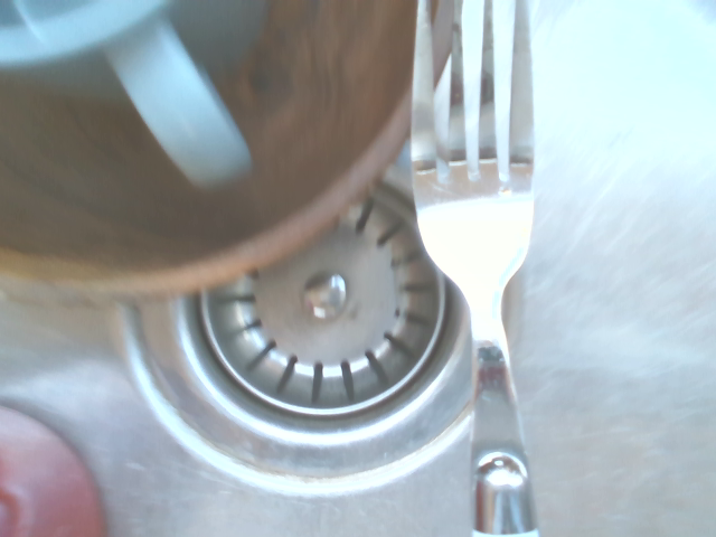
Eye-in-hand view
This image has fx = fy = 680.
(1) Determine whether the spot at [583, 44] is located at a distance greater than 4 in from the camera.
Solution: Yes.
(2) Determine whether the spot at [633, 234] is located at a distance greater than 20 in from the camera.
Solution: No.
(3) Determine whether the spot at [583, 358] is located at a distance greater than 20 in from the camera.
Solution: No.
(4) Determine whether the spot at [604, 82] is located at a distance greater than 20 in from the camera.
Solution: No.
